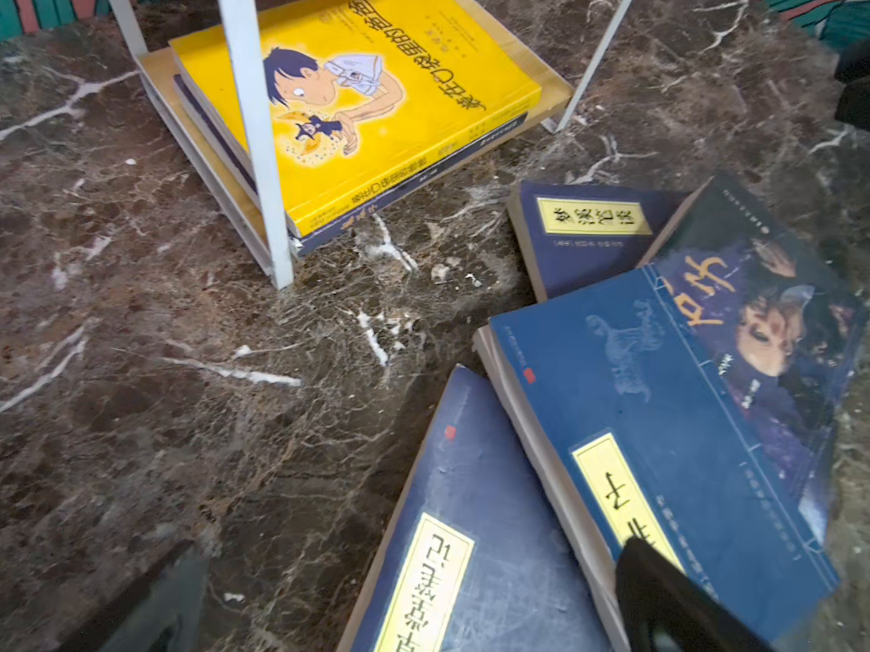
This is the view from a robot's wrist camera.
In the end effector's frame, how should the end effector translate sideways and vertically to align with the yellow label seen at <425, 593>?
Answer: 0.4 inches right; 4.4 inches down
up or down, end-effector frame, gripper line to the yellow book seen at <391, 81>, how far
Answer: 3.8 inches up
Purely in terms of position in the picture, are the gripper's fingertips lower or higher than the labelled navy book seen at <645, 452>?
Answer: lower
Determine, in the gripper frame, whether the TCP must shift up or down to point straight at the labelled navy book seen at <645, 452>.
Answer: down
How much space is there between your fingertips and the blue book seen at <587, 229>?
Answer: 11.3 inches
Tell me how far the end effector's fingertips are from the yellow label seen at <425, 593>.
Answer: 5.1 inches
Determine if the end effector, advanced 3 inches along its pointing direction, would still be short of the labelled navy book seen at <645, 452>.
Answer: yes
